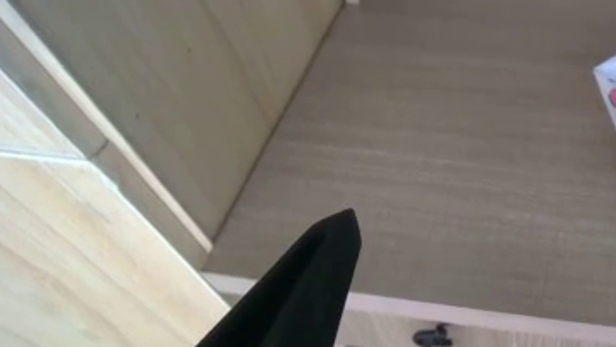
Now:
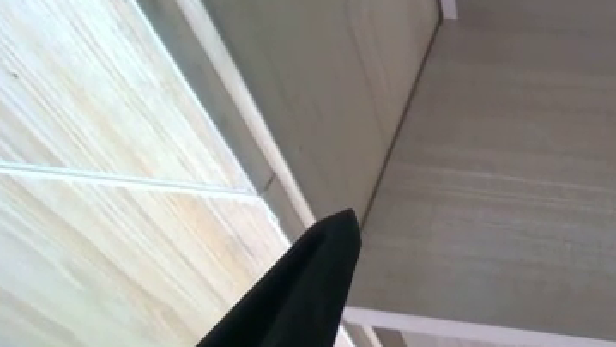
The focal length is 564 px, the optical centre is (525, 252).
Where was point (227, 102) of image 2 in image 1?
[34, 67]
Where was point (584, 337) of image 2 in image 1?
[431, 302]
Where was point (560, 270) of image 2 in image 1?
[419, 240]
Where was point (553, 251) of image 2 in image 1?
[415, 222]
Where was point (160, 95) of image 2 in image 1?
out of view
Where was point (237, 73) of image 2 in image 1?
[38, 38]
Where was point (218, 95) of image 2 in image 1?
[21, 59]
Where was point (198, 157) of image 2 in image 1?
[18, 121]
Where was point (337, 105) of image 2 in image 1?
[190, 79]
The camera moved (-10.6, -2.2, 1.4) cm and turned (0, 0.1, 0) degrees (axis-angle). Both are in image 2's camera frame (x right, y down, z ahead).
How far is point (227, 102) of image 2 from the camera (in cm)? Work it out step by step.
In image 1: (34, 67)
Lens distortion: too large to triangulate
Depth: about 26.2 cm
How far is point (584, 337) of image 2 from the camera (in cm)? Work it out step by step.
In image 1: (431, 302)
Lens distortion: small
With the camera's turn undone = (431, 302) rotated by (0, -0.1, 0) degrees = (430, 302)
Disparity in x = 430 - 584 = -154 px
Pixels from centre = 430 - 525 = -95 px
Depth = (focal length * move right - pixels from centre * move ahead) / disparity = (564 * (-10.6) - (-95) * 1.4) / (-154) = (-5978.4 - (-133)) / (-154) = -5845.4 / (-154) = 38.0 cm
